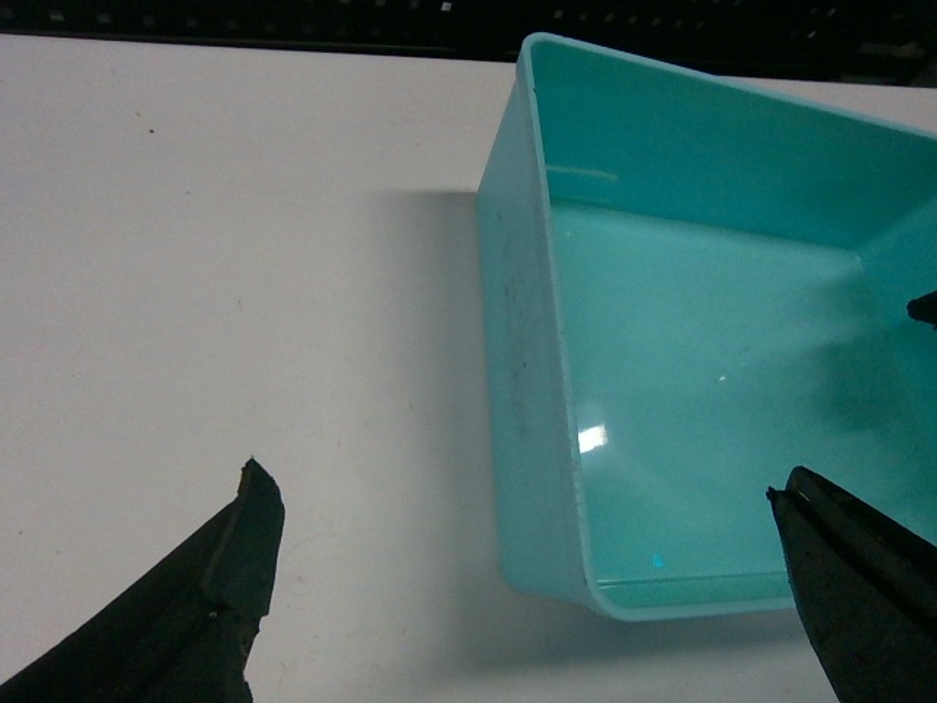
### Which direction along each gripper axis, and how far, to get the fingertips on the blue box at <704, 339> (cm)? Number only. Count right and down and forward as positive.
(12.7, 9.6, 23.7)

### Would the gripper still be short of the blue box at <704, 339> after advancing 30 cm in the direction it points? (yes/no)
No.

